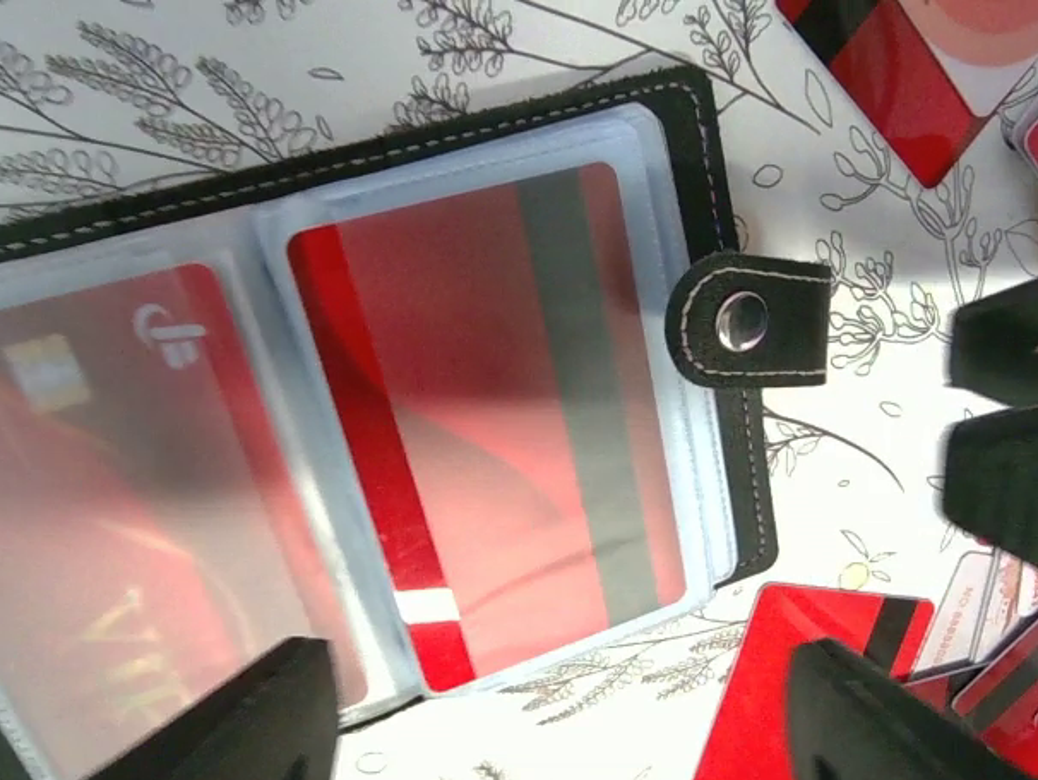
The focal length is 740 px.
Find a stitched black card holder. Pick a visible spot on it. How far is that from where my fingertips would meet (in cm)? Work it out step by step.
Where the fingertips would meet: pixel (565, 677), depth: about 9.5 cm
Stitched black card holder: pixel (127, 522), depth: about 11.8 cm
Forward = object depth - fingertip depth = 11.8 - 9.5 = 2.3 cm
Right of the fingertips: about -7.0 cm
Down from the fingertips: about -1.6 cm
Straight-line distance = sqrt(forward^2 + right^2 + down^2) = sqrt(2.3^2 + (-7.0)^2 + (-1.6)^2) = 7.5 cm
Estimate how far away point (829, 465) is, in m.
0.166
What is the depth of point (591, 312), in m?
0.127
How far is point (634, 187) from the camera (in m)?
0.124
